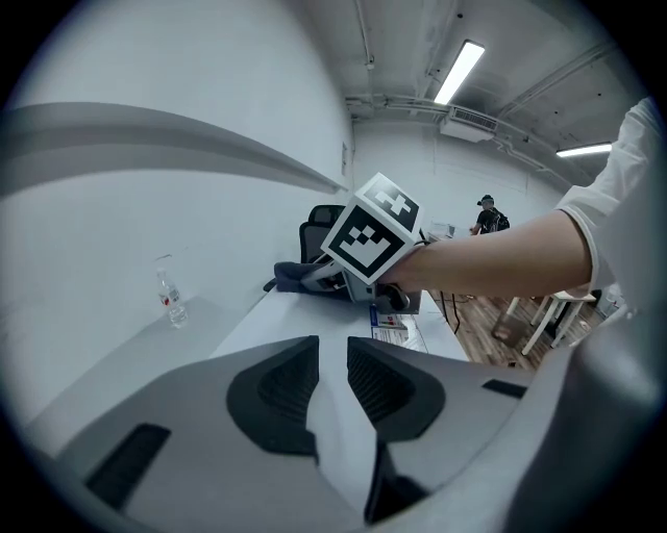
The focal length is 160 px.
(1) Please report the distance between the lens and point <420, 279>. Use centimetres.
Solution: Approximately 16.7 cm
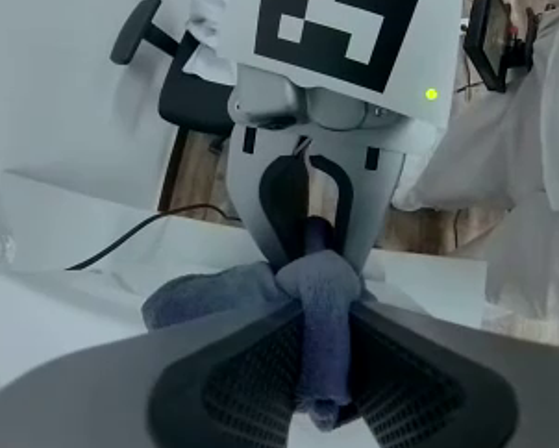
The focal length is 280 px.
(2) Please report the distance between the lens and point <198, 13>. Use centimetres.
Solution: Approximately 69.3 cm
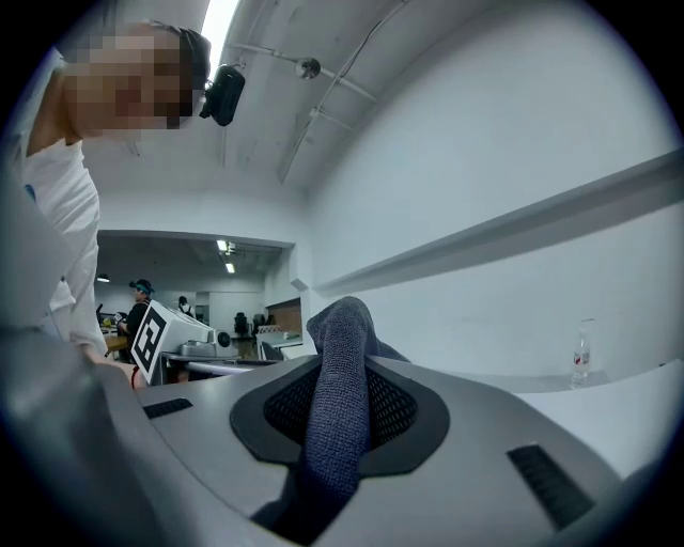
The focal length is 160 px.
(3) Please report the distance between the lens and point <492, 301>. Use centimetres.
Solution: Approximately 64.6 cm
